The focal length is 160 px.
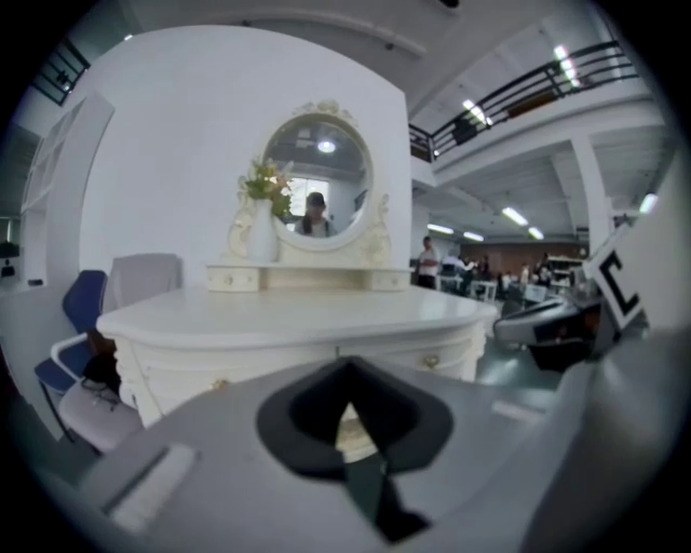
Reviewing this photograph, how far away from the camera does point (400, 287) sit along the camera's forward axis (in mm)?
596

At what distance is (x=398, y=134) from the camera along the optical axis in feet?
2.234

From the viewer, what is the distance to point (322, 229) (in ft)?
2.093

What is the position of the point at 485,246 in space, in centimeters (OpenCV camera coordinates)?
(551.5, -124.3, 530.5)

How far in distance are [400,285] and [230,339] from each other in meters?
0.546

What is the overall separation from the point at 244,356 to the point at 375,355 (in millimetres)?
219

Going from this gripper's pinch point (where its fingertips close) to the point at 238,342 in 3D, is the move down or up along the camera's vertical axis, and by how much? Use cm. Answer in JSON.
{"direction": "down", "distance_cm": 3.8}

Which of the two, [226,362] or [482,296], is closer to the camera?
[226,362]

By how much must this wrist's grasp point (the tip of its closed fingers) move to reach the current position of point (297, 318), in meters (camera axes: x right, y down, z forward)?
(-0.098, 0.019, 0.170)

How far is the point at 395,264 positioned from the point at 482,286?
18.777 feet

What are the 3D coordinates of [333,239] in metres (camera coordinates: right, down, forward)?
(-0.056, -0.149, 0.615)

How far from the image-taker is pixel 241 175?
48.5cm

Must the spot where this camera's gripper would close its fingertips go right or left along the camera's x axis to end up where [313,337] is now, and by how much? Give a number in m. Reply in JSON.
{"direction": "left", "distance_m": 0.059}

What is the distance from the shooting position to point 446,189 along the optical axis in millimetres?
2607

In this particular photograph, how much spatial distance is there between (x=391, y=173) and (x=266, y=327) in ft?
2.628

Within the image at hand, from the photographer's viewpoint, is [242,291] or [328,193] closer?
[242,291]

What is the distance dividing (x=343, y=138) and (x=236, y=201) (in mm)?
538

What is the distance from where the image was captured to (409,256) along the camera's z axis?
0.770 meters

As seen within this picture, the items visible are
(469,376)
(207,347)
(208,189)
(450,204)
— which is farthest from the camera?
(450,204)

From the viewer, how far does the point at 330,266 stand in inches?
20.76

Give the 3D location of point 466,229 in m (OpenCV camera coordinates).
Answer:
(4.117, -1.668, 4.747)

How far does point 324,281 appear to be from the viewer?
0.616 metres

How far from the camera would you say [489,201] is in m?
2.996

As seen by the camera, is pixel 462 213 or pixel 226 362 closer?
pixel 226 362

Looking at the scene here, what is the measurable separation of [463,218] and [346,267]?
5.427 metres

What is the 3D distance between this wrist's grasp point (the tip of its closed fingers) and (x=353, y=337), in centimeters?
15.0

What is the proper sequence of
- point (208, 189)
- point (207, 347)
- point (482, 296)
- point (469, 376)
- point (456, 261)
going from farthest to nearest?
point (456, 261) → point (482, 296) → point (208, 189) → point (469, 376) → point (207, 347)
